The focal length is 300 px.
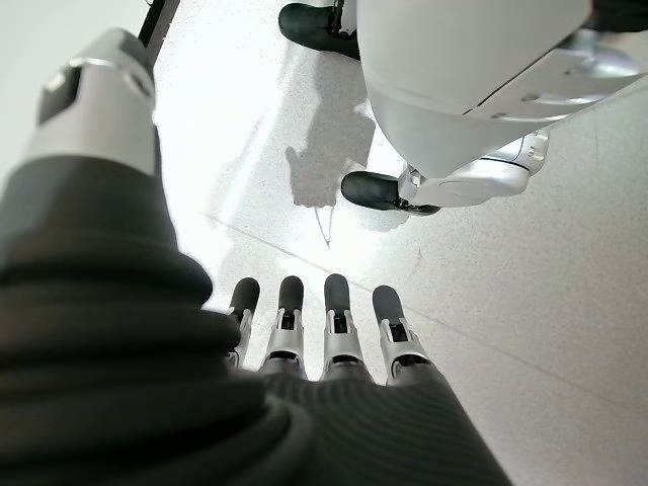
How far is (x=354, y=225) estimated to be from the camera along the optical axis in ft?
1.742

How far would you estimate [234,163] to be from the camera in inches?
20.58

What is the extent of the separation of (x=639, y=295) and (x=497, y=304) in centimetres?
27.3

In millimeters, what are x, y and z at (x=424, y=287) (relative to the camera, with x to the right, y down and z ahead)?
(222, 72, 528)

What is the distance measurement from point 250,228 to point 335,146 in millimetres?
208

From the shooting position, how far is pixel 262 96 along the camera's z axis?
51.8cm

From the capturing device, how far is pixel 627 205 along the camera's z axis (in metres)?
0.522

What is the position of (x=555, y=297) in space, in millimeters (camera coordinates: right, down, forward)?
(464, 92, 539)

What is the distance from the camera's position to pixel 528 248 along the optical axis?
1.733 ft

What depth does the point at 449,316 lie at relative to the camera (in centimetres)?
53.0

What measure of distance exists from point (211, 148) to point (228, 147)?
2.9 cm

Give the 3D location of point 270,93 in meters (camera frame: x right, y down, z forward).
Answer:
(-0.048, -0.263, 0.517)

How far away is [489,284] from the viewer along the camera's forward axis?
531 mm

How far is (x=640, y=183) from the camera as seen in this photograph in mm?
520

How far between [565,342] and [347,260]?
16.97 inches

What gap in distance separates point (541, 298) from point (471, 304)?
131 millimetres

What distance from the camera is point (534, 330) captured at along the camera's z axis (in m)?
0.542

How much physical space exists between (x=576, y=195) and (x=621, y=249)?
5.18 inches
